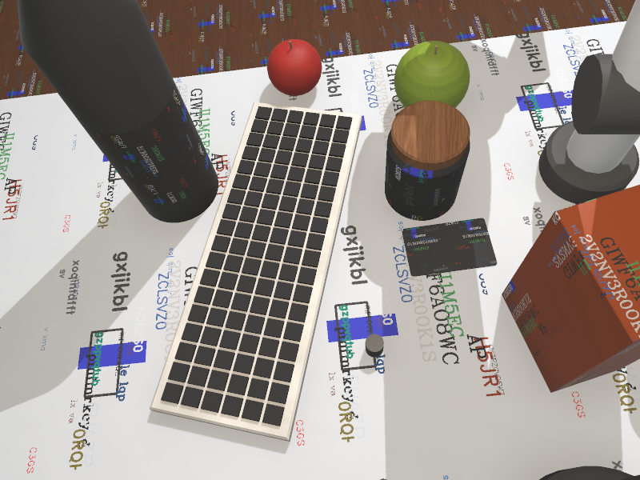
Of the box at (x=582, y=290) and the keyboard at (x=262, y=274), the one with the larger depth is the keyboard.
The real-world distance between the cap at (x=374, y=345) and the keyboard at (x=262, y=274) is approximately 12.9 centimeters.
The box at (x=582, y=290) and the jar at (x=426, y=159) are 16.7 centimeters apart.
Comparing the jar at (x=426, y=159) with point (x=526, y=211), the nearer to the camera is the jar at (x=426, y=159).
